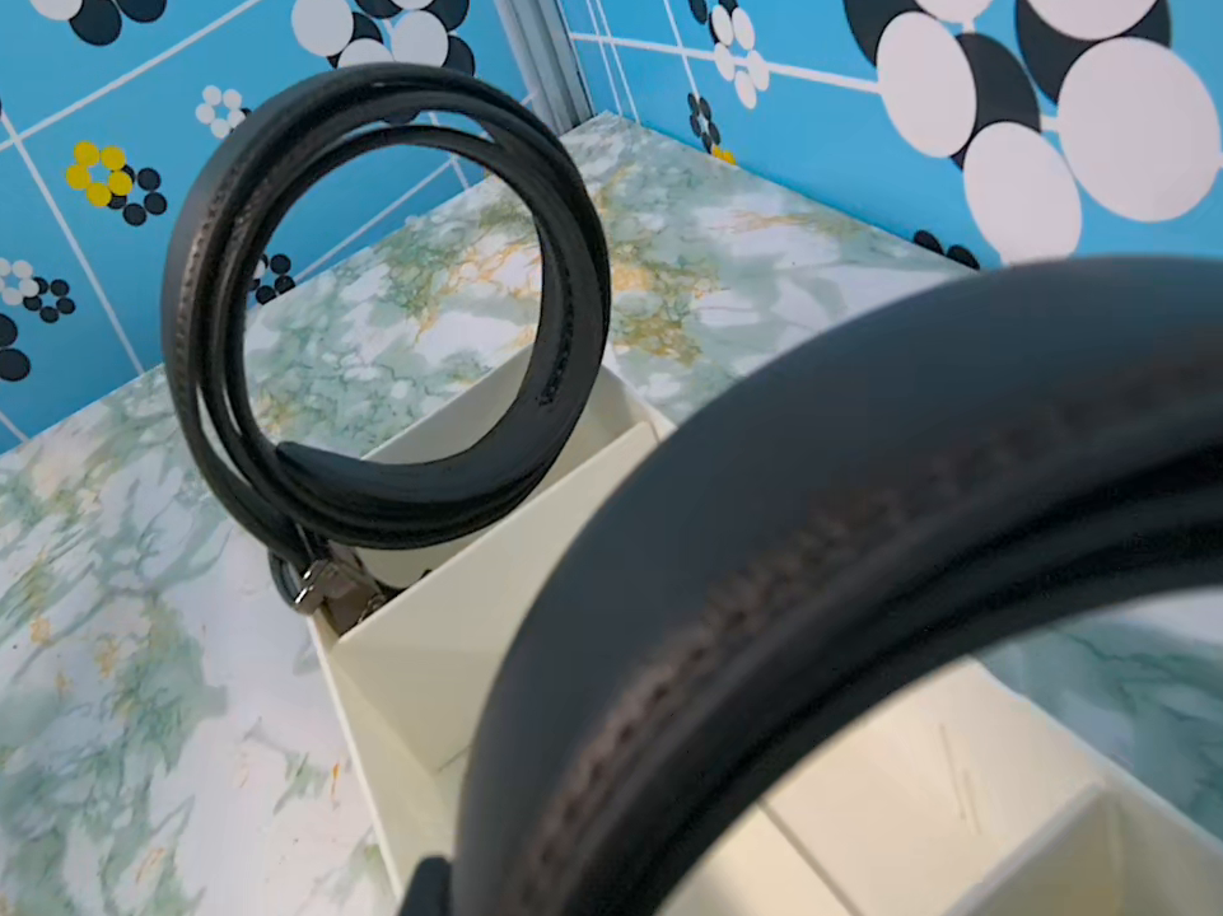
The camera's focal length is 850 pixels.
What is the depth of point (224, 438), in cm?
23.4
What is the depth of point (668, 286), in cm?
45.0
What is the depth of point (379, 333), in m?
0.54
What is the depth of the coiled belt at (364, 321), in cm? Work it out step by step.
Real size ~ 13.5 cm
Edges: (182, 429), (586, 190)
Size in pixels = sqrt((586 - 182)**2 + (429 - 190)**2) = 469 px
Distance from the camera = focal length * real size / size in pixels = 850 * 13.5 / 469 = 24.5 cm
